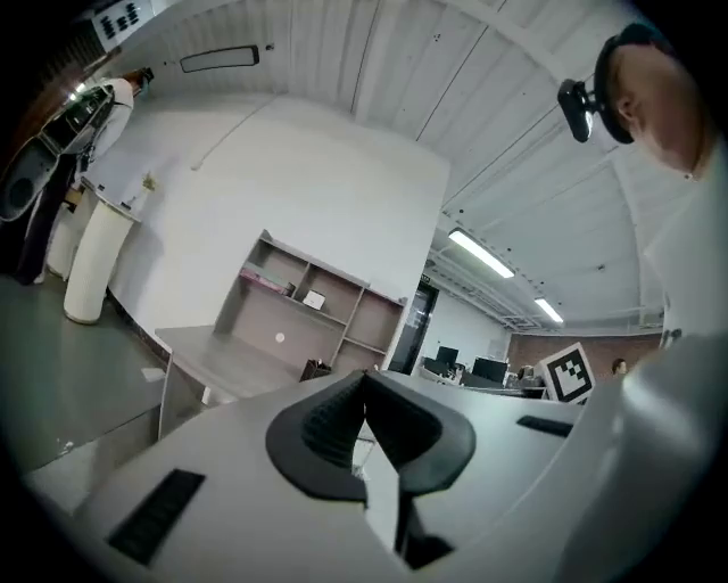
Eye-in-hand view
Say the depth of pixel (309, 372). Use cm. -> 68.2 centimetres
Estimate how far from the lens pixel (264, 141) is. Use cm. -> 101.9 centimetres
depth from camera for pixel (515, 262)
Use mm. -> 2311 millimetres
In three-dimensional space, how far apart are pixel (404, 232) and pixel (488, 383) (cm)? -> 243.5 centimetres
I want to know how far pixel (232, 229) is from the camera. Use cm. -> 89.5 centimetres
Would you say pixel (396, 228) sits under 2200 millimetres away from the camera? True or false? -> true
